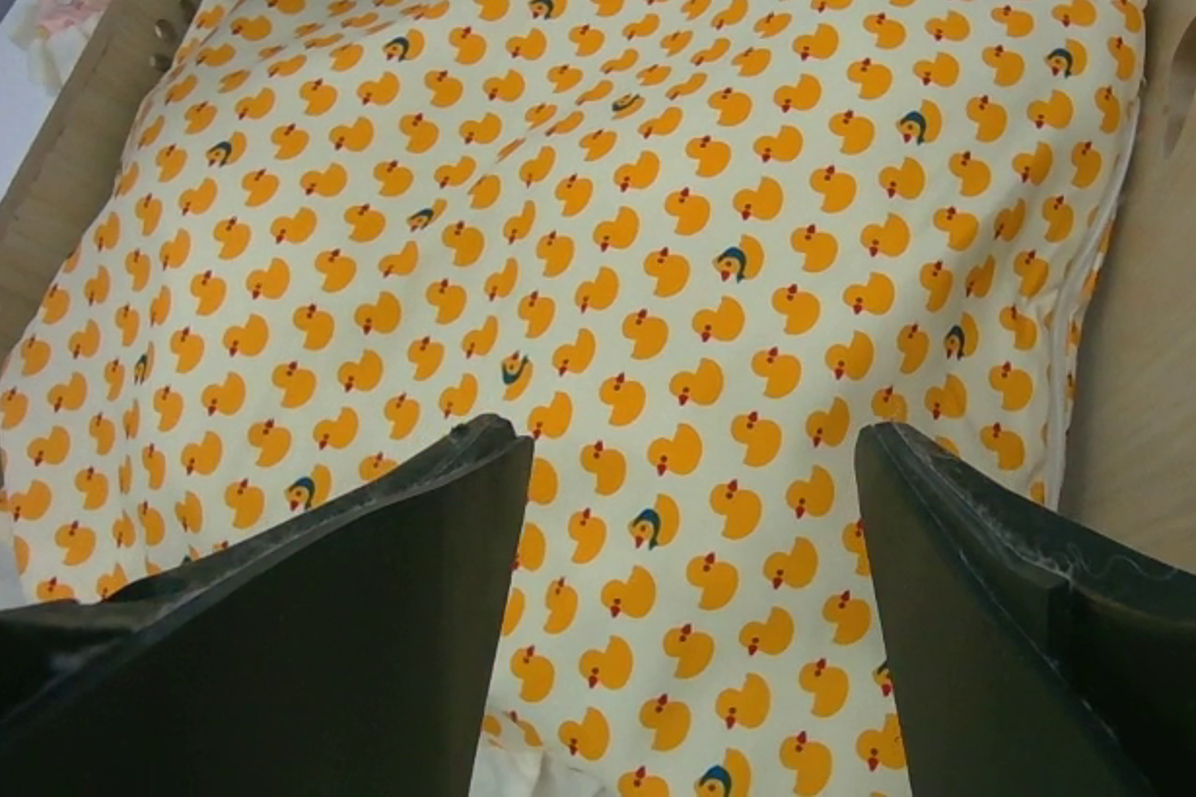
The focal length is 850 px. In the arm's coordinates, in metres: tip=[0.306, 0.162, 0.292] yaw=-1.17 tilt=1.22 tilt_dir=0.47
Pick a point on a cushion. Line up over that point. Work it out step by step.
Cushion: at (640, 173)
Going straight down, the gripper lands at: (762, 511)
Gap right in the image ≈ -0.039 m
Gap up in the image ≈ 0.113 m
Image right, in the arm's axes = (cos(yaw), sin(yaw)) = (cos(-1.17), sin(-1.17)) = (0.390, -0.921)
Image up, in the arm's axes = (-sin(yaw), cos(yaw)) = (0.921, 0.390)
Move = gap right × image right + gap up × image up = -0.039 × (0.390, -0.921) + 0.113 × (0.921, 0.390) = (0.089, 0.080) m
Goal = tip + move = (0.306, 0.162) + (0.089, 0.080) = (0.395, 0.242) m
Distance to move = √(0.089² + 0.080²) = 0.120 m
Lined up to begin with (within 0.02 m)? 0.120 ≥ 0.02, so no
